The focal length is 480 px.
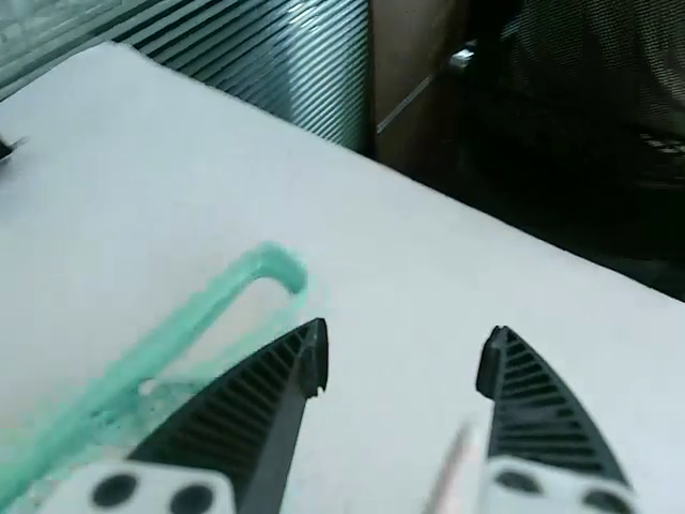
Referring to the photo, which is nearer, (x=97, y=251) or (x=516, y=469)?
(x=516, y=469)

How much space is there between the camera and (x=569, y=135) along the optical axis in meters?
0.609

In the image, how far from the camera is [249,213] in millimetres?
444

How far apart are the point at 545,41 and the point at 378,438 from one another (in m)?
0.549

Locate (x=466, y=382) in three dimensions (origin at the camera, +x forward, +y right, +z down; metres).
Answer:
(0.353, 0.082, 0.092)

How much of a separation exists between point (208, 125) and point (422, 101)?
736 mm

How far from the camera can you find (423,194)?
449 millimetres

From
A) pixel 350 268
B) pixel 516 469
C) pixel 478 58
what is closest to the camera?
pixel 516 469

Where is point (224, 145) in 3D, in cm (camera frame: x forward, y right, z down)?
(49.2, -13.2, -11.4)

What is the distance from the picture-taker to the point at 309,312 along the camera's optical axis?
0.388 metres

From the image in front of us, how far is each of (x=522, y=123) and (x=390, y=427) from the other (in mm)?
468

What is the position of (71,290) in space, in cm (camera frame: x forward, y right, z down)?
(39.9, -23.3, 2.7)

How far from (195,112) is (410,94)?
673 millimetres

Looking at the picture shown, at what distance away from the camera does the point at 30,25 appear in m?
0.549

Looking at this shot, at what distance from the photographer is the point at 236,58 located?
78.4 cm

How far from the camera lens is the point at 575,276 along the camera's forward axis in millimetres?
397

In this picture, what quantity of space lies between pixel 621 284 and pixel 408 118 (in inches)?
31.99

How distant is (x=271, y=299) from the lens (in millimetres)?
395

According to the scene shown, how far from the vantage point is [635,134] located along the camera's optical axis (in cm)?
56.3

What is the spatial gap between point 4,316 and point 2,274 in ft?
0.139

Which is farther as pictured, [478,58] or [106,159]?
[478,58]

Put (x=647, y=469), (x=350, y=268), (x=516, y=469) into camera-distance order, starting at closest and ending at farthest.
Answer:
(x=516, y=469) < (x=647, y=469) < (x=350, y=268)

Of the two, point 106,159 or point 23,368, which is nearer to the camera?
point 23,368
